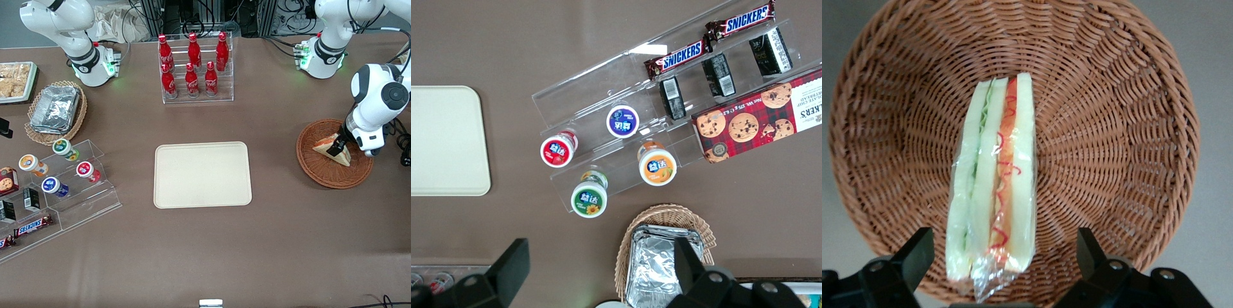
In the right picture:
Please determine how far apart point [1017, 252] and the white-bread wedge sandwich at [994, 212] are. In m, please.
0.026 m

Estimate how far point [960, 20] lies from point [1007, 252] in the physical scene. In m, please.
0.181 m

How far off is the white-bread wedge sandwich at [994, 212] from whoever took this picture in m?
0.144 m

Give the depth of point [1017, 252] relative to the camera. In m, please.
0.136 m

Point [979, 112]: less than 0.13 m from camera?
No

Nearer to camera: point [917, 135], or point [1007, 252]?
Point [1007, 252]

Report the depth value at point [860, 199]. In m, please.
0.224 m

